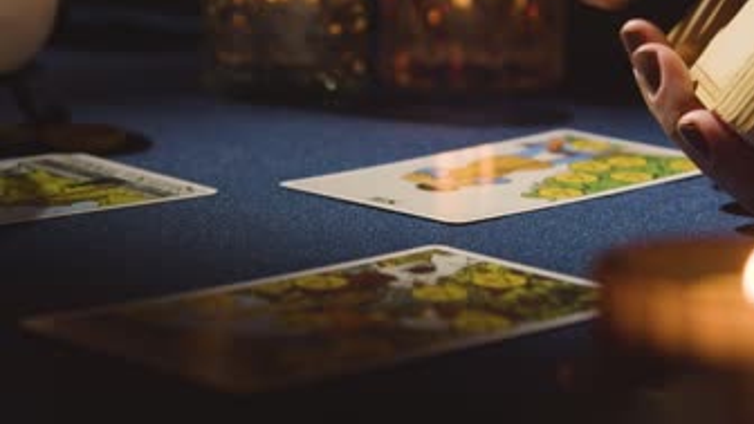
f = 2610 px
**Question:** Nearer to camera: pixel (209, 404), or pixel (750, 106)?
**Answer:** Pixel (209, 404)

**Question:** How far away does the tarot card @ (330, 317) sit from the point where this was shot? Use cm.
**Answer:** 60.7 centimeters

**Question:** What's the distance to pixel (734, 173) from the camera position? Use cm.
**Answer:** 69.4 centimeters

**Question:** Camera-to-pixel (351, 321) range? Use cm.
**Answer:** 60.3 centimeters

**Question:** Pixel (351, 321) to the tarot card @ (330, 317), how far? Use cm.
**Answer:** 0.6 centimeters

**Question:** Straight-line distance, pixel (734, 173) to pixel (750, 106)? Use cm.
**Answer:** 2.6 centimeters

